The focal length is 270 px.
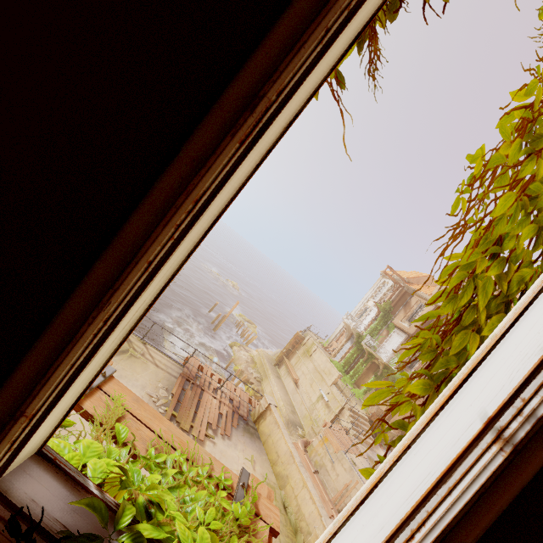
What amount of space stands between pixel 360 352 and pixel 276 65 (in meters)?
33.8

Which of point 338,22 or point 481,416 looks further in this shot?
point 481,416

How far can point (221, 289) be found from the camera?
67.2 m

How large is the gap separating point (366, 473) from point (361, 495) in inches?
18.3

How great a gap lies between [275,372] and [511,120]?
3275 centimetres

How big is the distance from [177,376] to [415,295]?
2704 cm

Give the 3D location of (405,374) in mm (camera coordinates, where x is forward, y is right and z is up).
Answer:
(1476, 731, -560)

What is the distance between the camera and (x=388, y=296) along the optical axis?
3209cm

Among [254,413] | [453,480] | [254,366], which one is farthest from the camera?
[254,366]

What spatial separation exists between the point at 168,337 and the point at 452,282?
30.0 m

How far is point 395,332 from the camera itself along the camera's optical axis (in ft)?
97.5

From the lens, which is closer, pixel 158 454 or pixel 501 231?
pixel 501 231

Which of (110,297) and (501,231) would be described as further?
(501,231)

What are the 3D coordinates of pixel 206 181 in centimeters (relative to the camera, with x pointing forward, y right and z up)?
(76, -18, 25)

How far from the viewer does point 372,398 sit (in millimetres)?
1580

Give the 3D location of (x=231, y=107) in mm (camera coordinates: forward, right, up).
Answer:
(745, -111, 450)

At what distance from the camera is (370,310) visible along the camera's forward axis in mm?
34438

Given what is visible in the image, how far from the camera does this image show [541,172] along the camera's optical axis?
5.52 feet

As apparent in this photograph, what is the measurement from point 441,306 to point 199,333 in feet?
118

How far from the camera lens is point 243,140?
77cm

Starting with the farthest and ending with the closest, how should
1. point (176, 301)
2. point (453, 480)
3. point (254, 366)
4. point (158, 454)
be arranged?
point (176, 301), point (254, 366), point (158, 454), point (453, 480)

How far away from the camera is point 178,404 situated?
1010 centimetres

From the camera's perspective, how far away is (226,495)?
2326 mm
